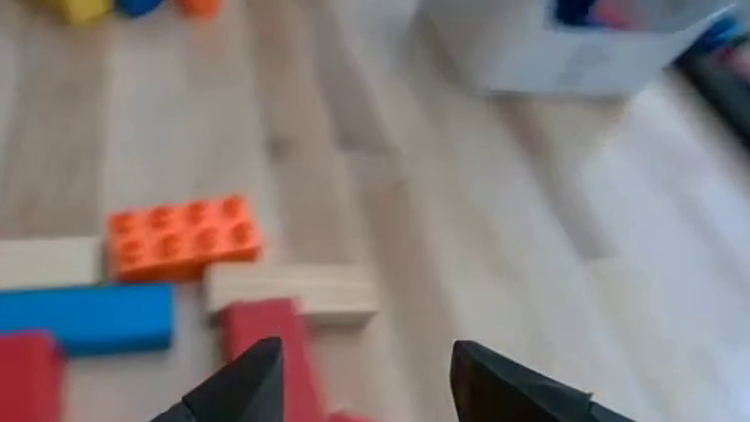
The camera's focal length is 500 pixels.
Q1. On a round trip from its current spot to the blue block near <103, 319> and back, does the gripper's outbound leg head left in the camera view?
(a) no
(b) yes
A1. b

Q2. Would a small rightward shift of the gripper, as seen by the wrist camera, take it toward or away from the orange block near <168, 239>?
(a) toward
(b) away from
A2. b

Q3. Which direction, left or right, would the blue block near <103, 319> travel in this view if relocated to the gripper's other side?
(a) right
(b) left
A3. a

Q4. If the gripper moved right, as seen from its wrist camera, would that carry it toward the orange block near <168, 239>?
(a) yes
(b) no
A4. b

